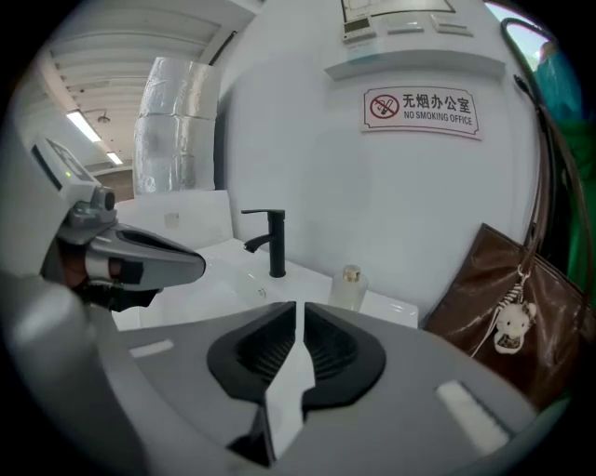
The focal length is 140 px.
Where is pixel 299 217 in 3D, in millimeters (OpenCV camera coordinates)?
(0, -53, 404)

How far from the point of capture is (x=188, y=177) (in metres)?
0.487

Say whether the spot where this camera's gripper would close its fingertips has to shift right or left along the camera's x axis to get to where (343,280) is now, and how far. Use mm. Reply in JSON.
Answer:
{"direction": "right", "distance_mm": 86}

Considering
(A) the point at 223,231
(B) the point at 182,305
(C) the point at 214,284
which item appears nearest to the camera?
(B) the point at 182,305

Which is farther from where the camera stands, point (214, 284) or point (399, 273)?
point (214, 284)

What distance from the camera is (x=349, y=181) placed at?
299 mm

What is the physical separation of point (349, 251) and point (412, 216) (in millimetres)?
160

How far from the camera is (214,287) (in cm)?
33.3

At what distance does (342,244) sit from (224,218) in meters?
0.519

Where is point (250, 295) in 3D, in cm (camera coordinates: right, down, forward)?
(-13.0, 15.8, 34.1)

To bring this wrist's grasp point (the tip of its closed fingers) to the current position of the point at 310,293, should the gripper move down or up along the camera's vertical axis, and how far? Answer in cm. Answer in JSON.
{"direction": "down", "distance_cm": 8.1}

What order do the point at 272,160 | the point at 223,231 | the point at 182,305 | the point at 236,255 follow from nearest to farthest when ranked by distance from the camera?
the point at 182,305, the point at 272,160, the point at 236,255, the point at 223,231

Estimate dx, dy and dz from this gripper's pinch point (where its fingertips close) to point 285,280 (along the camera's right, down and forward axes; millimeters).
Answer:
(-29, 65, 246)

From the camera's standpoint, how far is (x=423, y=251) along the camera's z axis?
8.99 inches

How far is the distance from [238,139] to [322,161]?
1.445 feet

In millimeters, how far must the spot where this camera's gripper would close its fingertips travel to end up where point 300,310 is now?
182

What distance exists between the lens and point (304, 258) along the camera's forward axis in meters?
0.418

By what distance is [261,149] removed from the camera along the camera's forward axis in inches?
17.57

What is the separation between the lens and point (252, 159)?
1.582ft

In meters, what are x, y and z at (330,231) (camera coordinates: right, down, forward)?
(0.079, -0.008, 0.353)

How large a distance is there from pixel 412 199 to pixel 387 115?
0.610ft

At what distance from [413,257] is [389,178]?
0.566 feet

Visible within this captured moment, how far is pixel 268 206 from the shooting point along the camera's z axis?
0.473 m

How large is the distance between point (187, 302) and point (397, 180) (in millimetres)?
528

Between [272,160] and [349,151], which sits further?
[272,160]

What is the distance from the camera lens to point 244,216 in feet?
1.883

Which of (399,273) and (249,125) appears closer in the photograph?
(399,273)
